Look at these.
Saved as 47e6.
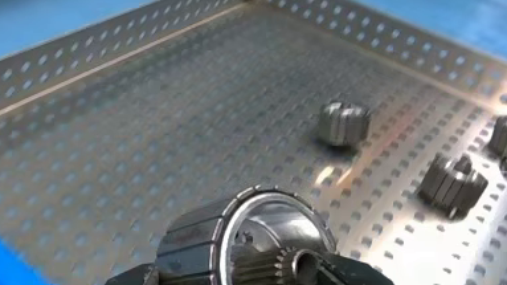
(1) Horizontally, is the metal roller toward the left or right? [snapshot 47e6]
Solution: Right.
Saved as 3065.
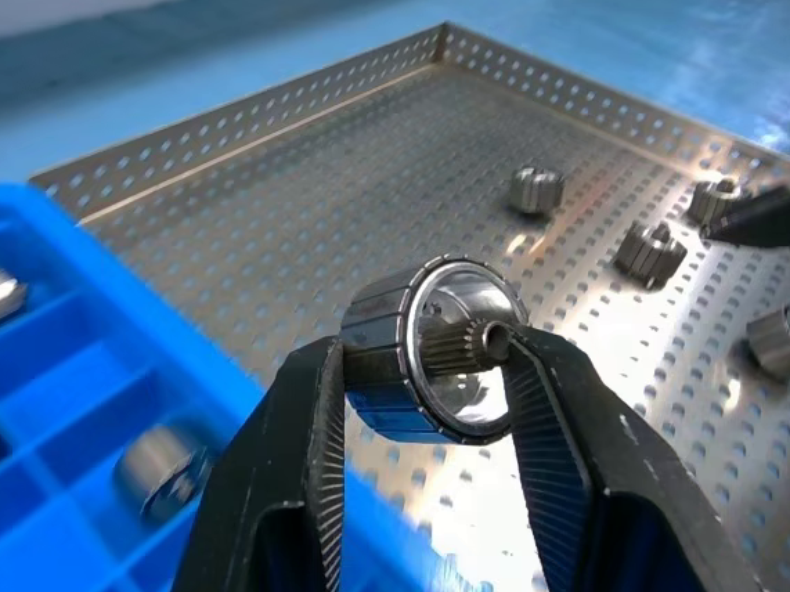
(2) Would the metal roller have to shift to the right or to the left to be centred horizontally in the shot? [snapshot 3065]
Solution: Left.
